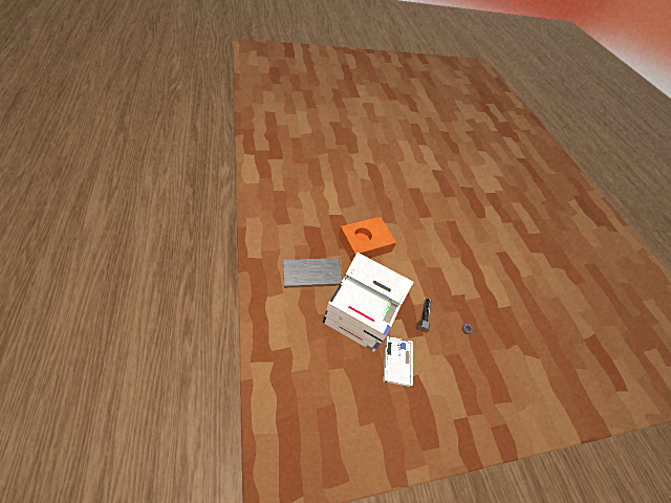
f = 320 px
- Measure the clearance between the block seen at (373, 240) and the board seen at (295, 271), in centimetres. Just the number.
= 2.3
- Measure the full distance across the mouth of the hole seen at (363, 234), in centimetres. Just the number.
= 3.4
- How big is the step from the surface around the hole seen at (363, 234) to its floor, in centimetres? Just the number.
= 1.8
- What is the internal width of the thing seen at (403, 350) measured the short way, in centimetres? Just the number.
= 4.0
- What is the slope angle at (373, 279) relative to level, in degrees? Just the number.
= 35
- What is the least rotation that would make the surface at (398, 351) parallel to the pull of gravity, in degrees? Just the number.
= 90
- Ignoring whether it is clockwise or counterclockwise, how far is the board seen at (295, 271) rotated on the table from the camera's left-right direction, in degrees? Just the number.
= 8
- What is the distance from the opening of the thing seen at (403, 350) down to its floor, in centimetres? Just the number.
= 0.8
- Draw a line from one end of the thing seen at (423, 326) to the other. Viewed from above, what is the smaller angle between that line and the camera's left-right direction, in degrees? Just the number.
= 71
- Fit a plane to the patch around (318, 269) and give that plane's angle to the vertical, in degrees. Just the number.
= 89
